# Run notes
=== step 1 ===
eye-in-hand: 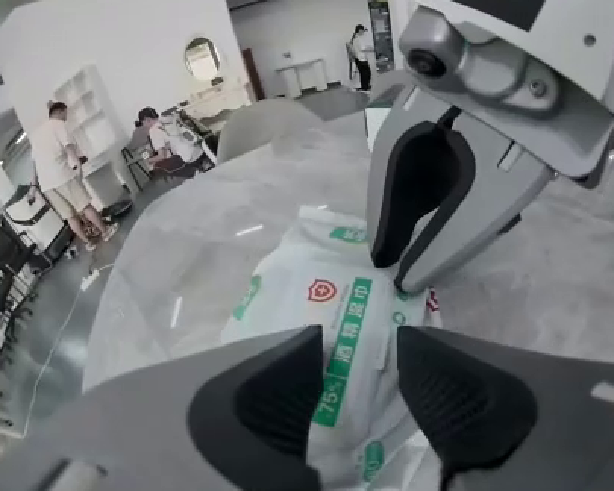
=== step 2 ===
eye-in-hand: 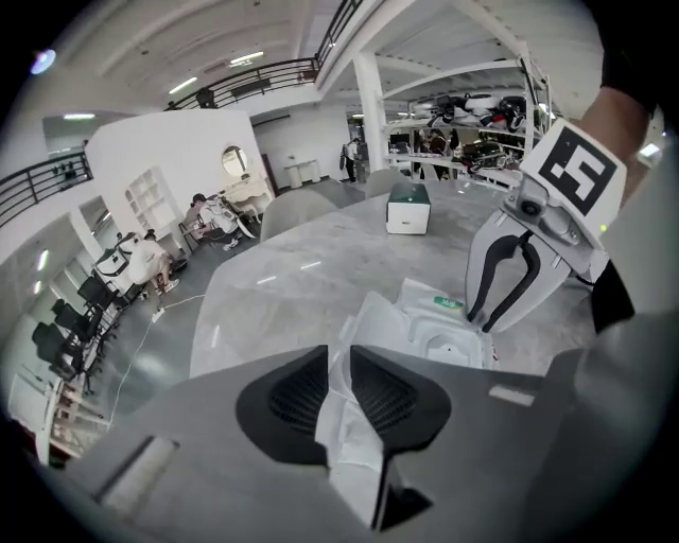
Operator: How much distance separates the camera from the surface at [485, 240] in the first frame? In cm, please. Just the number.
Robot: 8
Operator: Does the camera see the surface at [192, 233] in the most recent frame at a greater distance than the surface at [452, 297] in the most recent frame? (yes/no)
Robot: Yes.
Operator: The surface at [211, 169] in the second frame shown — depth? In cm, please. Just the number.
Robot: 231
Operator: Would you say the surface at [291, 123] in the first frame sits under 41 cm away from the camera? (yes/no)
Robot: No.
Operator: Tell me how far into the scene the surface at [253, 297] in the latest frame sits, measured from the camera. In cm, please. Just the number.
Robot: 27
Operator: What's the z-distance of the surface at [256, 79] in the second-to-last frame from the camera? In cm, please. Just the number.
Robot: 413
